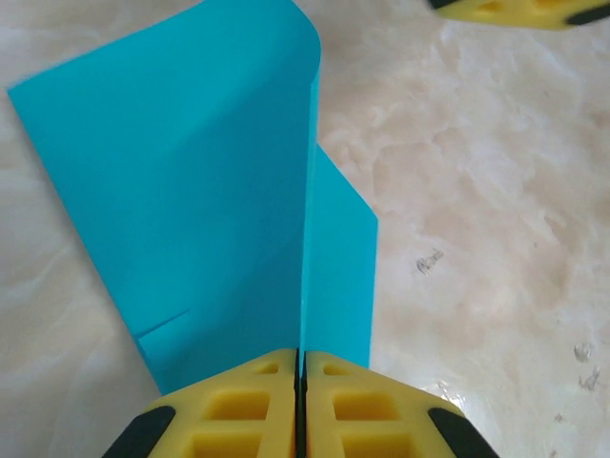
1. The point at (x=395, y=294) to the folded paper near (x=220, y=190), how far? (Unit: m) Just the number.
0.07
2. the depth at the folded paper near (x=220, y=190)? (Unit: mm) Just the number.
136
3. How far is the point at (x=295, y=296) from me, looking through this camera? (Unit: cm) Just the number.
13
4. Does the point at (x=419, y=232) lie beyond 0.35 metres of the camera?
no
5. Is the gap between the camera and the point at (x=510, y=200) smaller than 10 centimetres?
no
